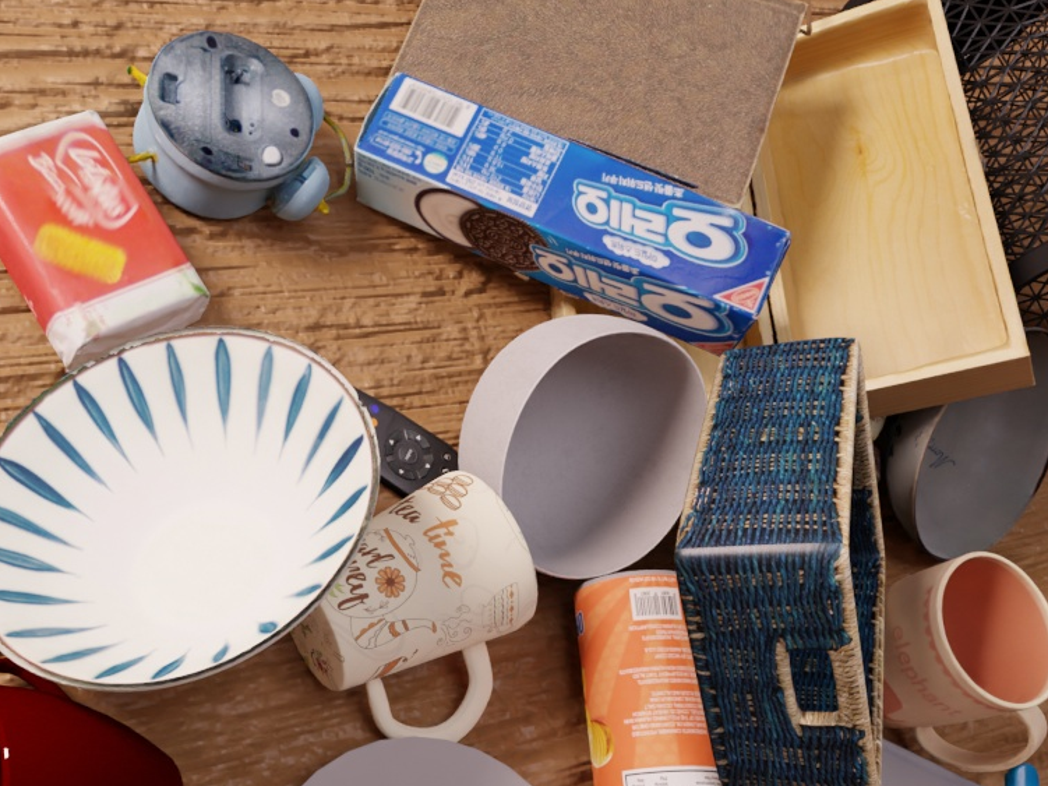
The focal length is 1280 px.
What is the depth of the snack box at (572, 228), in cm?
67.9
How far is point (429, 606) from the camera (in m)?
0.556
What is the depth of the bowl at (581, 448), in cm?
64.9
